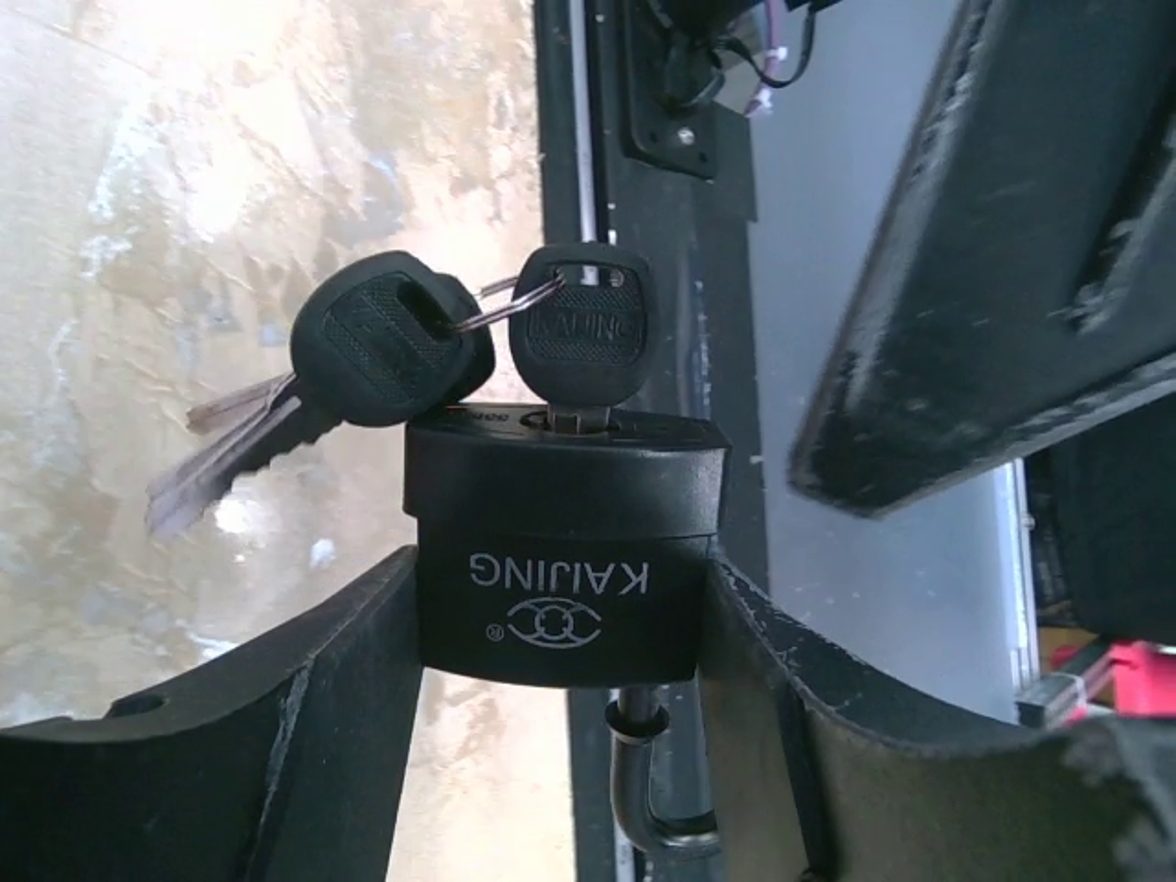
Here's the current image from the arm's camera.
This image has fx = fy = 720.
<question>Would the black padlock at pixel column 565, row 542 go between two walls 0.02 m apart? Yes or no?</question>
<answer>No.</answer>
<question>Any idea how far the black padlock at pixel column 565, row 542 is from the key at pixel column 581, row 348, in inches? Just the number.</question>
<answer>1.3</answer>
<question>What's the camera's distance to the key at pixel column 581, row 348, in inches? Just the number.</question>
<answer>4.8</answer>
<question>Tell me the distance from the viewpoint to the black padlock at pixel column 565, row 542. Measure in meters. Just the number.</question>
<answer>0.121</answer>
